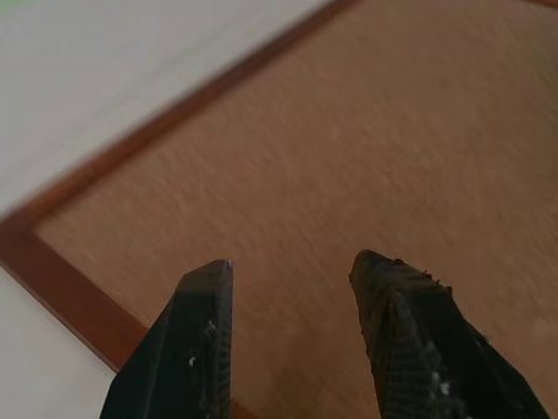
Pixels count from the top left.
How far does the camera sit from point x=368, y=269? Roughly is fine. Seen from the camera, point x=368, y=269 lies at a depth of 10 centimetres.
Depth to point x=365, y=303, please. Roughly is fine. The range from the camera to point x=365, y=303 is 10 centimetres.
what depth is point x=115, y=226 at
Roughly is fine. Point x=115, y=226 lies at roughly 22 centimetres from the camera.
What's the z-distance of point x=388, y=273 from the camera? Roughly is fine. The distance from the camera to point x=388, y=273 is 9 centimetres.
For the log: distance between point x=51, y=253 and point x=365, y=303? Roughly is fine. Point x=51, y=253 and point x=365, y=303 are 16 centimetres apart.
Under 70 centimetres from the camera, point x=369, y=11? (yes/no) Yes
